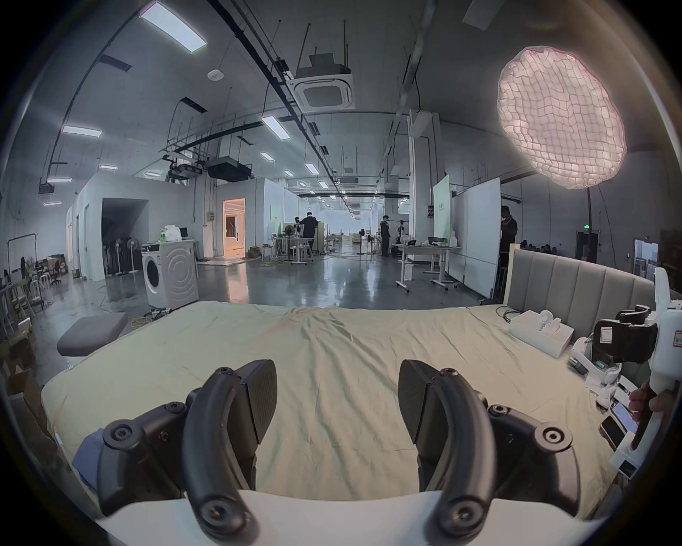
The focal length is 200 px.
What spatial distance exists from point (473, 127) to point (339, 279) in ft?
22.613

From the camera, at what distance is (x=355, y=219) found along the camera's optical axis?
7190 millimetres

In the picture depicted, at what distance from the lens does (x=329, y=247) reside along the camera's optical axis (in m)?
7.056

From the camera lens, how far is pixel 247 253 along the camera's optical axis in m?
6.708

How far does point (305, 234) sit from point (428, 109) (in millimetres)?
5893

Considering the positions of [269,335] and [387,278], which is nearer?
[269,335]

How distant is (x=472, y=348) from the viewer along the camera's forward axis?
1.988ft

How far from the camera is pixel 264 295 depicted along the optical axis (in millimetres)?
2945

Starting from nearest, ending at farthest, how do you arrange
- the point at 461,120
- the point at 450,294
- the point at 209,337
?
the point at 209,337 < the point at 450,294 < the point at 461,120

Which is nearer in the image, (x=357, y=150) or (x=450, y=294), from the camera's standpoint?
(x=450, y=294)

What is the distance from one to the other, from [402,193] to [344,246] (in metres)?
3.039

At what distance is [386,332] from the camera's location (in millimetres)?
781

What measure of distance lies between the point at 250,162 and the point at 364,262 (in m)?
5.721

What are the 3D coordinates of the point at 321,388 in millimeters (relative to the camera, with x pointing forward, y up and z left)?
(463, -294, 51)

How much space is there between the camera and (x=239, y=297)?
2808 millimetres

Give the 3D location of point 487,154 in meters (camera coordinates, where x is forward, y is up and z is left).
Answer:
(5.097, 4.259, -5.181)

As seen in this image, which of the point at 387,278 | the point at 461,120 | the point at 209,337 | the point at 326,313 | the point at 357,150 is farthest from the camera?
the point at 357,150

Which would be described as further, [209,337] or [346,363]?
[209,337]

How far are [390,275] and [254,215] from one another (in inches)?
209.30

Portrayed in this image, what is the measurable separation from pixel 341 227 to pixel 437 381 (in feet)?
24.306

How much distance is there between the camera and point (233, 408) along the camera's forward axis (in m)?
0.061

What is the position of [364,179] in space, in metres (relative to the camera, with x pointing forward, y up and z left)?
(7.329, 3.691, -0.898)

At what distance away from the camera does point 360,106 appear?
4726 mm
